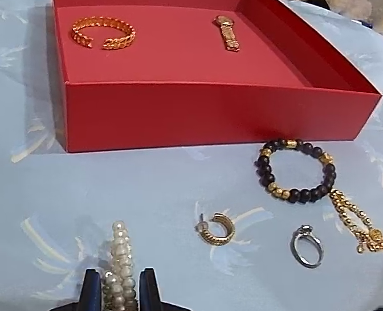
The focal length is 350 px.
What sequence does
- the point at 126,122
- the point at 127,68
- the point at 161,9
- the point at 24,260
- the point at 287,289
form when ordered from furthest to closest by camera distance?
the point at 161,9 > the point at 127,68 > the point at 126,122 > the point at 287,289 > the point at 24,260

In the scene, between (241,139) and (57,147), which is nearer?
(57,147)

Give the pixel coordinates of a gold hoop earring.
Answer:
[217, 229]

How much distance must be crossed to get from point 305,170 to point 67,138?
0.16 meters

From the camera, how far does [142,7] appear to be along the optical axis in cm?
37.7

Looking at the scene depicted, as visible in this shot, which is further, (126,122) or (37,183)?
(126,122)

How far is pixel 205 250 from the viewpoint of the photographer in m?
0.17

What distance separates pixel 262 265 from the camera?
167mm

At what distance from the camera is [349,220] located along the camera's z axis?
205mm

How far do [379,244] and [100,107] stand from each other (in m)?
0.19

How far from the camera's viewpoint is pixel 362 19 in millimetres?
592

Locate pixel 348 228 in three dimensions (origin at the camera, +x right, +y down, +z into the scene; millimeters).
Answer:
(101, 43, 203)

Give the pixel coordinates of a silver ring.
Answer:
(305, 246)

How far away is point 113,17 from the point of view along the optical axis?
13.55 inches

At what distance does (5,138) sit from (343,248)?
21.4 cm

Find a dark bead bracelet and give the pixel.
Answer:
[297, 171]

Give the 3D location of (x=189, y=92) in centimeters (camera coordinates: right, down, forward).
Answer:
(0.0, -3.5, 19.2)

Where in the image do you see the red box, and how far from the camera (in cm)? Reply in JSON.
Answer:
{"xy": [210, 111], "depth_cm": 20.8}

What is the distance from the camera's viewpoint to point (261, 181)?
214 mm

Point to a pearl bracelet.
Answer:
(122,268)

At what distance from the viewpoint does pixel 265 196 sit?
0.675 ft

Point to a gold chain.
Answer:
(369, 229)

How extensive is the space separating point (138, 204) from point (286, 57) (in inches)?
10.38
